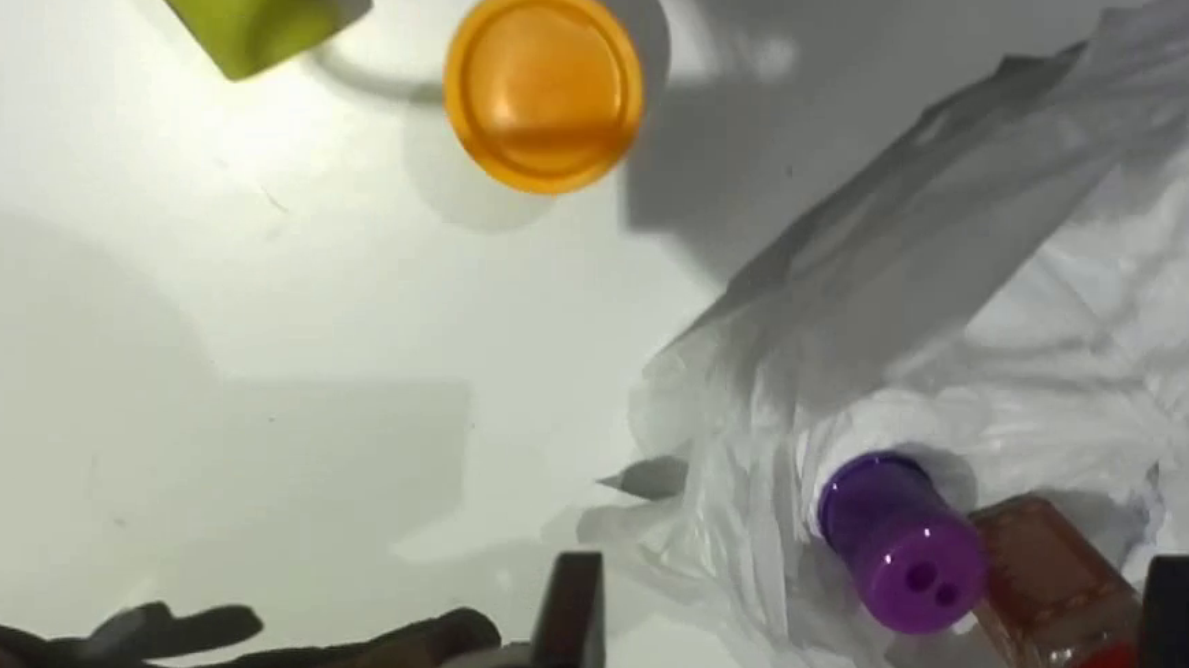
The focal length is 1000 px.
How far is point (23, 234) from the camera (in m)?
0.302
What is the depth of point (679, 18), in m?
0.302
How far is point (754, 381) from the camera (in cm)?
30.5
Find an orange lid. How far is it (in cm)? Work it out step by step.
Location: (546, 91)
Edges: (470, 14), (618, 162)
Size in the image = sqrt((618 - 470)**2 + (162 - 14)**2) = 209 px
Actual size ~ 5.0 cm
Distance from the camera = focal length * actual size / size in the image = 1000 * 5.0 / 209 = 23.9 cm
